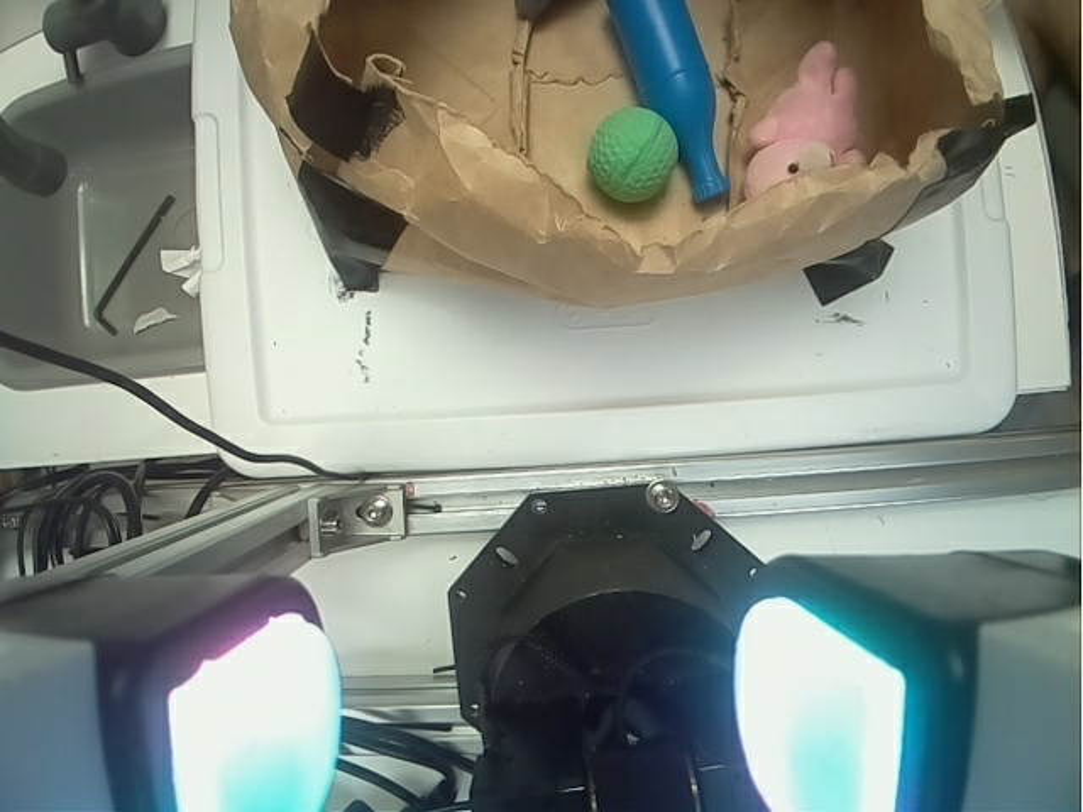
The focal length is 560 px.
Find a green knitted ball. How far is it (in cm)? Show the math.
Pixel: (633, 148)
Endpoints: (594, 135), (671, 174)
Apparent size = √((671 − 594)² + (174 − 135)²) = 86 px
Actual size ≈ 4.1 cm
Distance = focal length × actual size / apparent size = 560 × 4.1 / 86 = 26.7 cm
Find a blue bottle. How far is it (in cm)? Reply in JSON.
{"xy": [664, 51], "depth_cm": 25.6}
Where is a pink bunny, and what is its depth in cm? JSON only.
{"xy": [806, 134], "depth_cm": 25.1}
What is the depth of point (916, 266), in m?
0.280
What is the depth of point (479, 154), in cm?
16.8
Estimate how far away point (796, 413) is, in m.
0.278
